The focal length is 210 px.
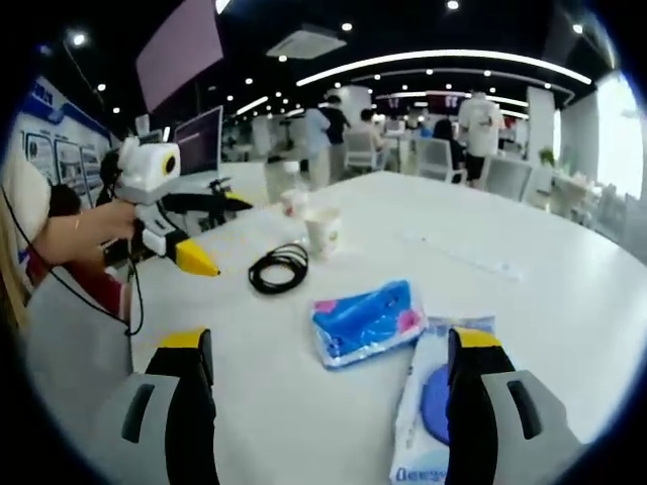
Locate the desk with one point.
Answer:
[526, 243]

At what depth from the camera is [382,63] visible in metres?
3.555

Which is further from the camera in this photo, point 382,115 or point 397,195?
point 382,115

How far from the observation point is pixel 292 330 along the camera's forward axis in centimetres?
26.3

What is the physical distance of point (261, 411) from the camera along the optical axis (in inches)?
6.32

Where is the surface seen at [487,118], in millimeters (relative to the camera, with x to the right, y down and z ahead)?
(1674, -1260, 1511)

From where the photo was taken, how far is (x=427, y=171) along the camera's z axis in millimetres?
2193

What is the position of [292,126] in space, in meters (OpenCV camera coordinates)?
(-0.860, -2.722, 4.664)

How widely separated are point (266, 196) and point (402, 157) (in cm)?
245.7

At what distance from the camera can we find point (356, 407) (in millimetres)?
163

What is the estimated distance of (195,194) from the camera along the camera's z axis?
25.1cm

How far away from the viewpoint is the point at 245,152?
14.677 feet

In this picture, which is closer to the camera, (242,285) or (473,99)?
(242,285)

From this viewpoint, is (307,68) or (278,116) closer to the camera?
(307,68)

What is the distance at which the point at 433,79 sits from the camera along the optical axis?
380.6 centimetres

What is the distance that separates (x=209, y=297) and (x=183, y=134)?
0.704 meters

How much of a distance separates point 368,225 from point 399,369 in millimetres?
371

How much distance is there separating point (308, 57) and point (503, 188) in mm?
3492
